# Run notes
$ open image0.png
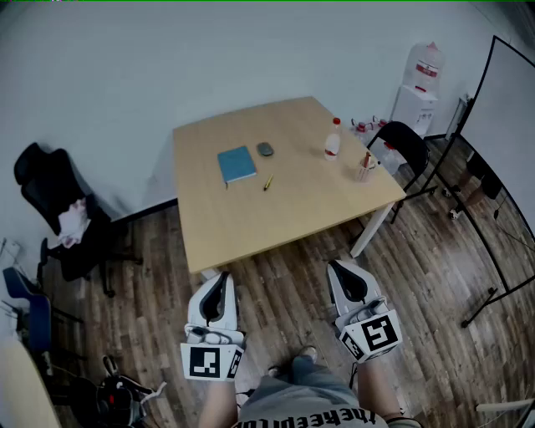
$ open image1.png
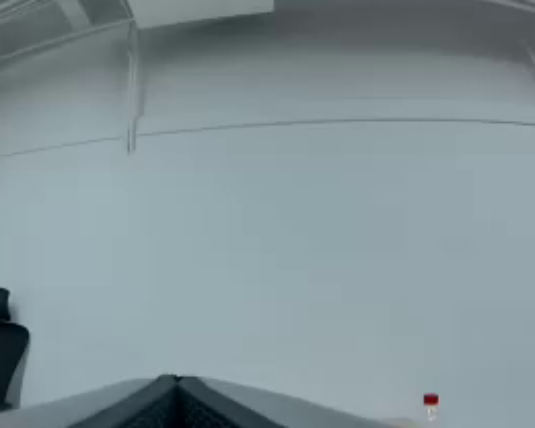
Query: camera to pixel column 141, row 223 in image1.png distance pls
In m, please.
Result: Approximately 1.39 metres.
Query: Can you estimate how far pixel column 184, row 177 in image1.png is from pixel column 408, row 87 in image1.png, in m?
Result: Approximately 1.28 metres.
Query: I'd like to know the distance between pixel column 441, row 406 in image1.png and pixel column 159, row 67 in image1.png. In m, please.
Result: Approximately 2.24 metres.
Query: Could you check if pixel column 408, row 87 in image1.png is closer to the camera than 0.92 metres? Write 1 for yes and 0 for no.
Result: 0
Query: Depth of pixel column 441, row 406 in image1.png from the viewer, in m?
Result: Approximately 1.11 metres.
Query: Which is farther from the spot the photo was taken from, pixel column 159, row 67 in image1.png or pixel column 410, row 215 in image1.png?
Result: Pixel column 159, row 67 in image1.png.
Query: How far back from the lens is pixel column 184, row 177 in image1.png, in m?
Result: Approximately 1.47 metres.
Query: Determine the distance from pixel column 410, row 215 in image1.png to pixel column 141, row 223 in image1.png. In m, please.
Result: Approximately 1.23 metres.
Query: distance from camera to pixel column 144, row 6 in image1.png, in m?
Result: Approximately 1.49 metres.
